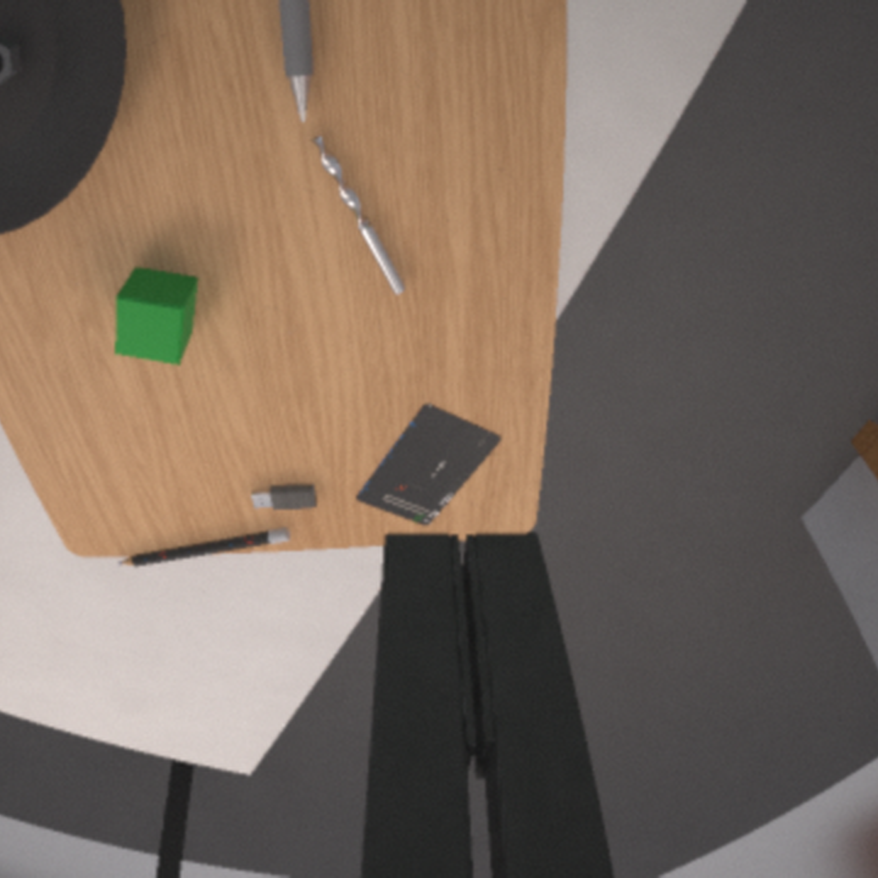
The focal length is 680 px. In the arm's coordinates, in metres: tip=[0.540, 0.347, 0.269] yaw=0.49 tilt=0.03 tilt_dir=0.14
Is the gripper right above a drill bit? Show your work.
Drill bit: at (362, 220)
Spot straight below the gripper: (398, 133)
Error right in the picture ≈ -0.016 m
Error up in the picture ≈ -0.041 m
Picture right, in the arm's axes = (cos(yaw), sin(yaw)) = (cos(0.49), sin(0.49)) = (0.882, 0.471)
Picture up, in the arm's axes = (-sin(yaw), cos(yaw)) = (-0.471, 0.882)
Move = error right · picture right + error up · picture up = -0.016 · (0.882, 0.471) + (-0.041) · (-0.471, 0.882) = (0.005, -0.044) m
Goal = tip + move = (0.540, 0.347) + (0.005, -0.044) = (0.545, 0.303) m
Distance to move = √(0.005² + (-0.044)²) = 0.044 m
Lined up (within 0.02 m)? 0.044 ≥ 0.02, so no
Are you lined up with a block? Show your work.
Block: at (154, 315)
Spot straight below the gripper: (398, 133)
Error right in the picture ≈ -0.113 m
Error up in the picture ≈ -0.072 m
Picture right, in the arm's axes = (cos(yaw), sin(yaw)) = (cos(0.49), sin(0.49)) = (0.882, 0.471)
Picture up, in the arm's axes = (-sin(yaw), cos(yaw)) = (-0.471, 0.882)
Move = error right · picture right + error up · picture up = -0.113 · (0.882, 0.471) + (-0.072) · (-0.471, 0.882) = (-0.066, -0.117) m
Goal = tip + move = (0.540, 0.347) + (-0.066, -0.117) = (0.474, 0.230) m
Distance to move = √((-0.066)² + (-0.117)²) = 0.134 m
Lined up (within 0.02 m)? 0.134 ≥ 0.02, so no
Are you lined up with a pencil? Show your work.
Pencil: at (208, 547)
Spot straight below the gripper: (398, 133)
Error right in the picture ≈ -0.125 m
Error up in the picture ≈ -0.263 m
Picture right, in the arm's axes = (cos(yaw), sin(yaw)) = (cos(0.49), sin(0.49)) = (0.882, 0.471)
Picture up, in the arm's axes = (-sin(yaw), cos(yaw)) = (-0.471, 0.882)
Move = error right · picture right + error up · picture up = -0.125 · (0.882, 0.471) + (-0.263) · (-0.471, 0.882) = (0.014, -0.291) m
Goal = tip + move = (0.540, 0.347) + (0.014, -0.291) = (0.554, 0.056) m
Distance to move = √(0.014² + (-0.291)²) = 0.291 m
Lined up (within 0.02 m)? 0.291 ≥ 0.02, so no
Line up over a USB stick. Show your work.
USB stick: at (286, 496)
Spot straight below the gripper: (398, 133)
Error right in the picture ≈ -0.067 m
Error up in the picture ≈ -0.215 m
Picture right, in the arm's axes = (cos(yaw), sin(yaw)) = (cos(0.49), sin(0.49)) = (0.882, 0.471)
Picture up, in the arm's axes = (-sin(yaw), cos(yaw)) = (-0.471, 0.882)
Move = error right · picture right + error up · picture up = -0.067 · (0.882, 0.471) + (-0.215) · (-0.471, 0.882) = (0.042, -0.221) m
Goal = tip + move = (0.540, 0.347) + (0.042, -0.221) = (0.582, 0.126) m
Distance to move = √(0.042² + (-0.221)²) = 0.225 m
Lined up to begin with (within 0.02 m)? 0.225 ≥ 0.02, so no
